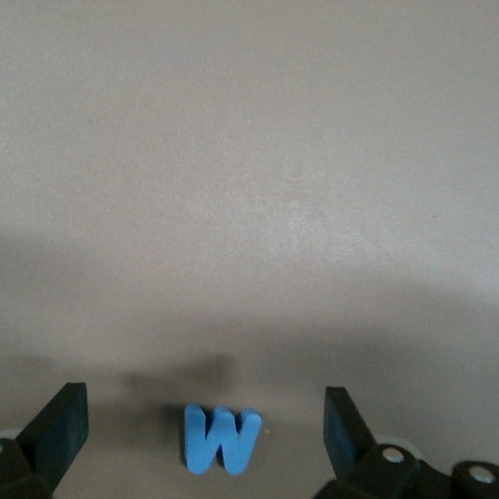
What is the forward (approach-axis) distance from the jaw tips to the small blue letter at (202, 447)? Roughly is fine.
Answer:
3 cm
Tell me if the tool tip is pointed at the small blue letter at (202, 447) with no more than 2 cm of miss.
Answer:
no
